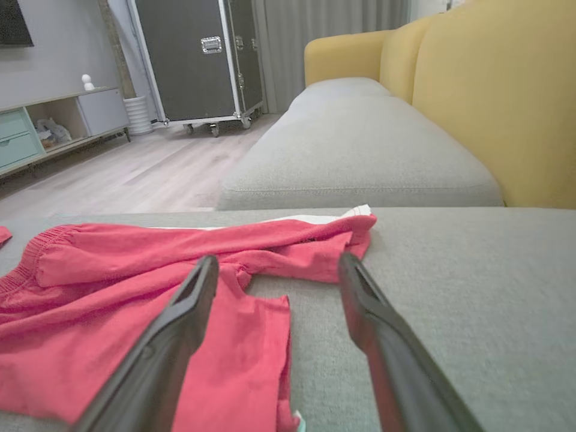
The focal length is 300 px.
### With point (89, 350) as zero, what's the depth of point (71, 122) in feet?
7.1 feet

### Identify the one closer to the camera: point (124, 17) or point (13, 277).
Point (13, 277)

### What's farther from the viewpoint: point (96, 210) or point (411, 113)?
Point (96, 210)

